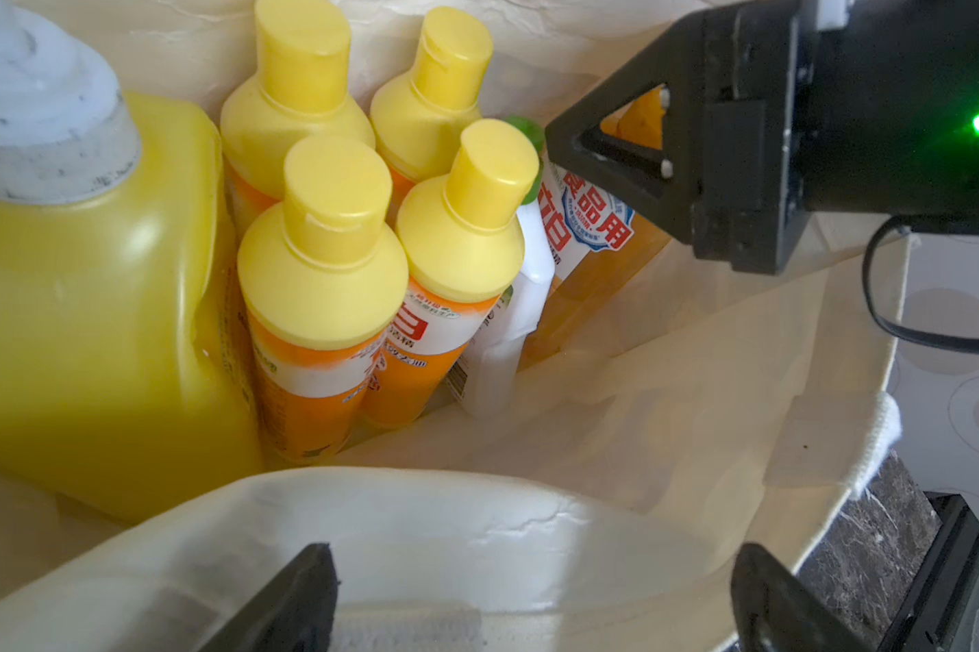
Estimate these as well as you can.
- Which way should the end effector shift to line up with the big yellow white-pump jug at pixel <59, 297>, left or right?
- Left.
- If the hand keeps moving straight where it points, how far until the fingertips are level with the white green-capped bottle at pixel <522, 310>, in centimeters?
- 17.3 cm.
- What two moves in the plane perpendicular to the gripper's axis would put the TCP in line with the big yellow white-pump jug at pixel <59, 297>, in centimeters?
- 11.4 cm to the left and 4.0 cm up.
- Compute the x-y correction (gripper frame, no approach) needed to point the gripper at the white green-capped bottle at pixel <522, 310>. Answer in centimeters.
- 0.6 cm to the left and 3.2 cm down.
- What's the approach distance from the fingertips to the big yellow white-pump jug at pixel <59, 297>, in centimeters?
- 3.8 cm.
